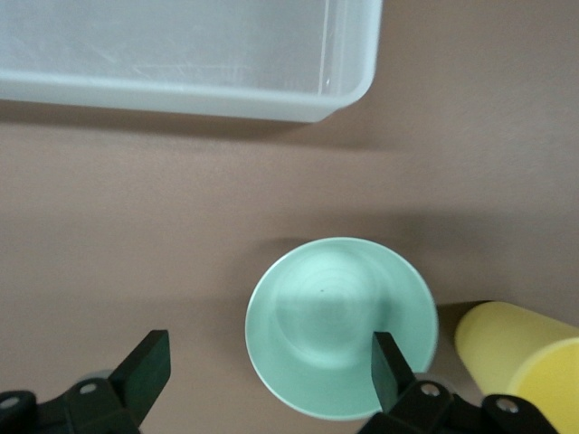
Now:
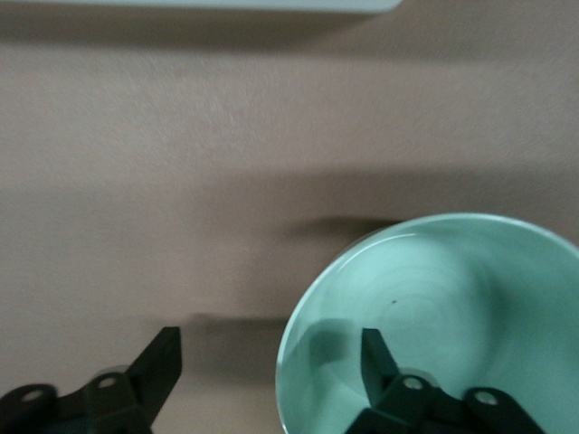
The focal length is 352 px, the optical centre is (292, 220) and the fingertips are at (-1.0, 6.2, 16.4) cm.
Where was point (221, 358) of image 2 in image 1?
[210, 323]
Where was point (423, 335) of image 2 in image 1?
[341, 312]
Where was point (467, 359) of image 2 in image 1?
[367, 328]
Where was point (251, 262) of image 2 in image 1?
[234, 264]
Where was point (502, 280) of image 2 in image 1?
[384, 278]
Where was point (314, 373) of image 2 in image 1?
[269, 333]
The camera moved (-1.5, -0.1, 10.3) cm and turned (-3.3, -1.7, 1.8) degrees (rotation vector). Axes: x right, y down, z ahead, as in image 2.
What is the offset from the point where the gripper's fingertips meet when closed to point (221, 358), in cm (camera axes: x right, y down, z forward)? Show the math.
Match in image 1: (210, 323)
Lens distortion: small
With the camera's turn undone = (210, 323) rotated by (3.3, 1.7, -1.8) degrees = (225, 303)
Shift in y = 303 - 358 = -55 px
Pixels from centre = 303 - 220 = 83 px
Depth = (focal length * move down - pixels from centre * move ahead) / shift = (352 * (-0.1) - 83 * 10.3) / (-55) = (-35.2 - 854.9) / (-55) = -890.1 / (-55) = 16.2 cm
Right of the camera = (x - centre x) * depth / focal length = (221 - 292) * 16.2 / 352 = -3.3 cm
Down from the camera = (y - centre y) * depth / focal length = (358 - 220) * 16.2 / 352 = 6.4 cm
Offset = (right, down, depth) - fingertips = (-3.3, 6.4, 16.2) - (-1.0, 6.2, 16.4) = (-2.3, 0.2, -0.2) cm
Between the fingers? maybe
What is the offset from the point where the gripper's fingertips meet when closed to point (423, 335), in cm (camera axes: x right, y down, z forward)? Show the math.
Match in image 1: (341, 312)
Lens distortion: small
With the camera's turn undone = (341, 312) rotated by (3.3, 1.7, -1.8) degrees = (354, 289)
Shift in x = 354 - 423 = -69 px
Pixels from centre = 354 - 292 = 62 px
Depth = (focal length * move right - pixels from centre * move ahead) / shift = (352 * (-1.5) - 62 * 10.3) / (-69) = (-528 - 638.6) / (-69) = -1166.6 / (-69) = 16.9 cm
Right of the camera = (x - centre x) * depth / focal length = (423 - 292) * 16.9 / 352 = 6.3 cm
Down from the camera = (y - centre y) * depth / focal length = (335 - 220) * 16.9 / 352 = 5.5 cm
Offset = (right, down, depth) - fingertips = (6.3, 5.5, 16.9) - (-1.0, 6.2, 16.4) = (7.3, -0.7, 0.5) cm
Between the fingers? no
